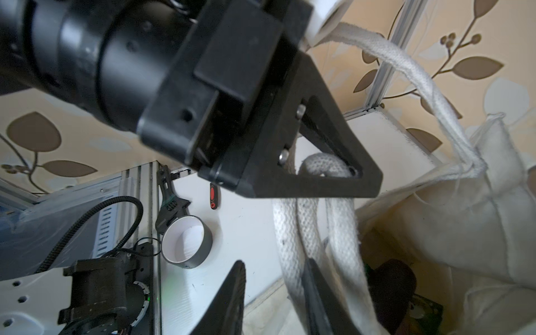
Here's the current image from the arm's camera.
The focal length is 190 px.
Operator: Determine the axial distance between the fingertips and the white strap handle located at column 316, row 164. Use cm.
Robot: That'd be 2.7 centimeters.
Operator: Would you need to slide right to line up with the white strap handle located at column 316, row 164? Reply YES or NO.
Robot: YES
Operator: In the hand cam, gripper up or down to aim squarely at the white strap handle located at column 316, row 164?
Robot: It's up.
